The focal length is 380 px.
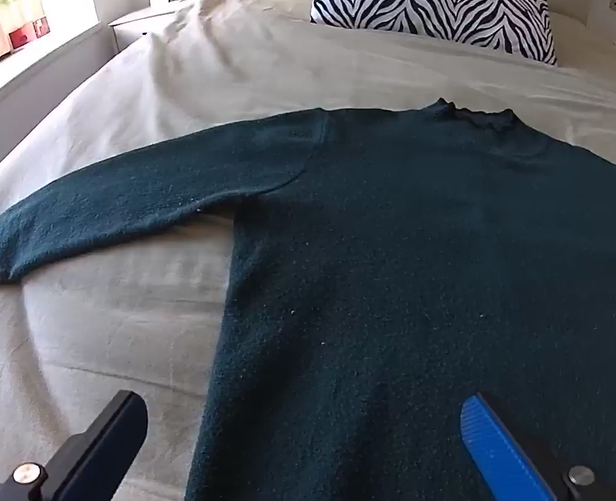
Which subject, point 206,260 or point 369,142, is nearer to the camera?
point 206,260

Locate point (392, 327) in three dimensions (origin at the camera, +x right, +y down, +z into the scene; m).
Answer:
(0.048, 0.043, 0.210)

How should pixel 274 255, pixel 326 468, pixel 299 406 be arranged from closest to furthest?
pixel 326 468 → pixel 299 406 → pixel 274 255

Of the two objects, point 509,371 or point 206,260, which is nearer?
point 509,371

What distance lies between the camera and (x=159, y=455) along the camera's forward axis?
16.5cm

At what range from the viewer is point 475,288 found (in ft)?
0.751

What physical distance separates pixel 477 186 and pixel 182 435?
29.0cm

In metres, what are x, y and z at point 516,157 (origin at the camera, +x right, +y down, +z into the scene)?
(0.214, -0.099, 0.345)

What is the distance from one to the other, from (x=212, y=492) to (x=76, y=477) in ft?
0.340

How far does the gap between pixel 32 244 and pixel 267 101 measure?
0.298 metres

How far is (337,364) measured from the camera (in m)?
0.195

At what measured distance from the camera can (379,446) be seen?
0.535ft

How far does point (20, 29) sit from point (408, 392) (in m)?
2.305

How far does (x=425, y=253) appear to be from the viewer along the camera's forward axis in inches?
9.81

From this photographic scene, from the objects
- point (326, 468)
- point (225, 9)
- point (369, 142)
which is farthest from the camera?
point (225, 9)

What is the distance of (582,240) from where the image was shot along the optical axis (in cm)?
26.0

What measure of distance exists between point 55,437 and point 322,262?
0.198 m

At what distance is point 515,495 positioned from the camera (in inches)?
2.51

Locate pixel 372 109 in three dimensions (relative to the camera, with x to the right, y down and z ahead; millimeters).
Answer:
(70, -152, 391)

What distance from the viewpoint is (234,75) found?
49.4 centimetres

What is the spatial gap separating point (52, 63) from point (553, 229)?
1586 mm

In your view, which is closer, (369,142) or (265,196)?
(265,196)

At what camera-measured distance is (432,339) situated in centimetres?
20.4
